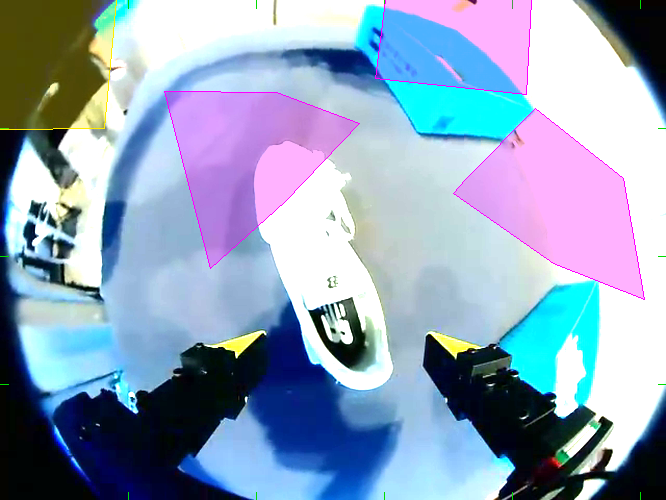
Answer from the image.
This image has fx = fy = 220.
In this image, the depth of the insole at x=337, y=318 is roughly 186 mm.
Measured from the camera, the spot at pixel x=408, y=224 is 311 mm away.
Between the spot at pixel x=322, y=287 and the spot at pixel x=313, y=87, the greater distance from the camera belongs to the spot at pixel x=313, y=87.
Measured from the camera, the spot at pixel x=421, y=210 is 319 mm away.
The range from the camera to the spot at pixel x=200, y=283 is 245 mm.
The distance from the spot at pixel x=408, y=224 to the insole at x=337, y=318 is 188 mm.
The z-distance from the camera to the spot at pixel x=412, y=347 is 282 mm.
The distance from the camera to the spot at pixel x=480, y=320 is 309 mm.
